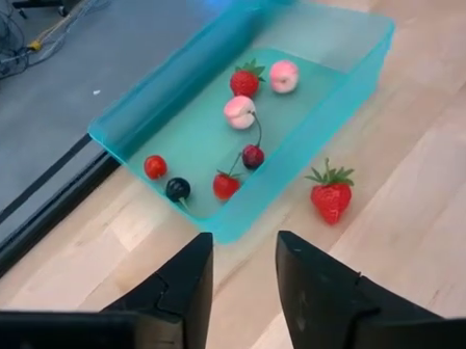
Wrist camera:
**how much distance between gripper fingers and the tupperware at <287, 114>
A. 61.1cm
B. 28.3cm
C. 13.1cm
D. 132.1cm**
B. 28.3cm

